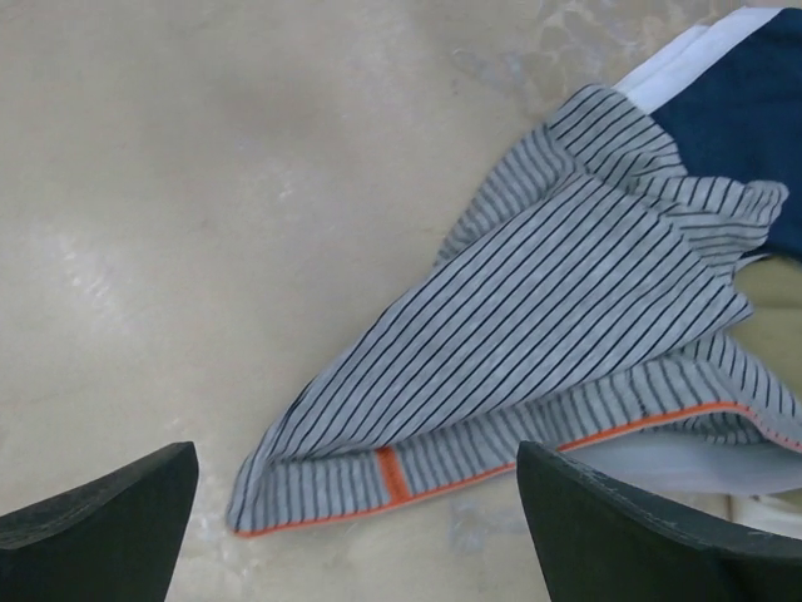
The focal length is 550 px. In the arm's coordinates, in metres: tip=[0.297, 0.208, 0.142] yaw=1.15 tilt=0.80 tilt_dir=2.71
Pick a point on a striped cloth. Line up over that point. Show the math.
Striped cloth: at (555, 344)
Going straight down, the gripper lands at: (354, 403)
Error right in the image ≈ 0.090 m
Error up in the image ≈ 0.026 m
Image right, in the arm's axes = (cos(yaw), sin(yaw)) = (cos(1.15), sin(1.15)) = (0.408, 0.913)
Image up, in the arm's axes = (-sin(yaw), cos(yaw)) = (-0.913, 0.408)
Move = error right * image right + error up * image up = 0.090 * (0.408, 0.913) + 0.026 * (-0.913, 0.408) = (0.013, 0.093) m
New position = tip + move = (0.297, 0.208) + (0.013, 0.093) = (0.310, 0.301) m
Length of the move = sqrt(0.013^2 + 0.093^2) = 0.094 m
Lined up before moving (within 0.02 m)? 0.094 >= 0.02, so no
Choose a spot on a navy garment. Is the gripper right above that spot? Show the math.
Navy garment: at (777, 118)
Going straight down, the gripper lands at: (354, 403)
Error right in the image ≈ 0.227 m
Error up in the image ≈ 0.146 m
Image right, in the arm's axes = (cos(yaw), sin(yaw)) = (cos(1.15), sin(1.15)) = (0.408, 0.913)
Image up, in the arm's axes = (-sin(yaw), cos(yaw)) = (-0.913, 0.408)
Move = error right * image right + error up * image up = 0.227 * (0.408, 0.913) + 0.146 * (-0.913, 0.408) = (-0.041, 0.267) m
New position = tip + move = (0.297, 0.208) + (-0.041, 0.267) = (0.256, 0.475) m
Length of the move = sqrt((-0.041)^2 + 0.267^2) = 0.270 m
Lined up (within 0.02 m)? 0.270 >= 0.02, so no
